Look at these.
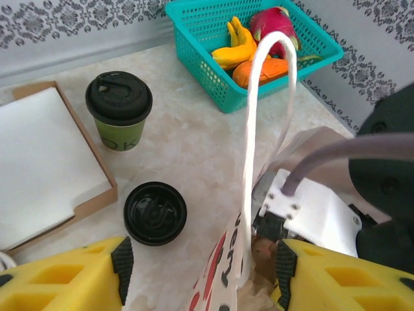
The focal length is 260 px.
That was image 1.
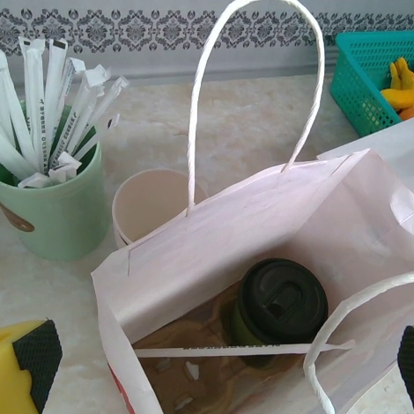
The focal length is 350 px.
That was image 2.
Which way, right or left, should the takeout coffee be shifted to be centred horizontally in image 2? left
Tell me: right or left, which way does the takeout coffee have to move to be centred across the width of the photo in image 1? right
